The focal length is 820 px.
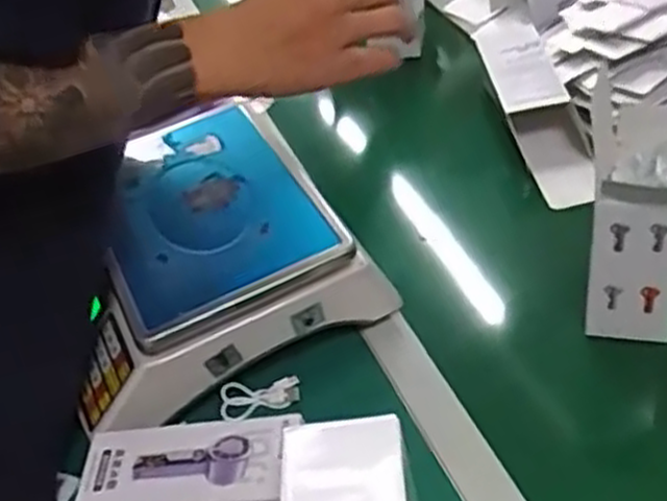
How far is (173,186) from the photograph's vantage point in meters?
0.786

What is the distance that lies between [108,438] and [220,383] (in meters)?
0.104

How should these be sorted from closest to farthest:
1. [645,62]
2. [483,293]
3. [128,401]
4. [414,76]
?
[128,401] < [645,62] < [414,76] < [483,293]

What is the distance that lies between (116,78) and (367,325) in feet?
1.161

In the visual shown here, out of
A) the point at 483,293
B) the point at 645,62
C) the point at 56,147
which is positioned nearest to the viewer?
the point at 56,147

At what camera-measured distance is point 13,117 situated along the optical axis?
0.479 m

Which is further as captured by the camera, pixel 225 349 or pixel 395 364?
pixel 395 364

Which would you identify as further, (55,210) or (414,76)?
(414,76)

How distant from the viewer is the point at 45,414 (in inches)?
30.54

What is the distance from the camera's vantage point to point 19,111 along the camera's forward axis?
481 millimetres

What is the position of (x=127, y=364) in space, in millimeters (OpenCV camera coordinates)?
(-169, 94, 687)

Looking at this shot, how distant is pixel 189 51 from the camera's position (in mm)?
515

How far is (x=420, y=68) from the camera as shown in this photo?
52.49 inches

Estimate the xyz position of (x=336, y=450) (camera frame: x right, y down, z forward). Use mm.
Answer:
(2, 118, 483)

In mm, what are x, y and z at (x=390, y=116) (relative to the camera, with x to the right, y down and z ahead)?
(96, -226, 1389)

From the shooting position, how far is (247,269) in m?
0.700

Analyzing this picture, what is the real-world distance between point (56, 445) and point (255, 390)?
0.212 metres

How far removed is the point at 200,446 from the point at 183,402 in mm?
83

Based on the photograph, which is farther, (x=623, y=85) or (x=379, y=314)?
(x=623, y=85)

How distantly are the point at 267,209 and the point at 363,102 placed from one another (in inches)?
25.78

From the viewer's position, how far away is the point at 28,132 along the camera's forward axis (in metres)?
0.484

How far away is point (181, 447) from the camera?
0.620 m

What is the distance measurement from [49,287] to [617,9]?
697 millimetres
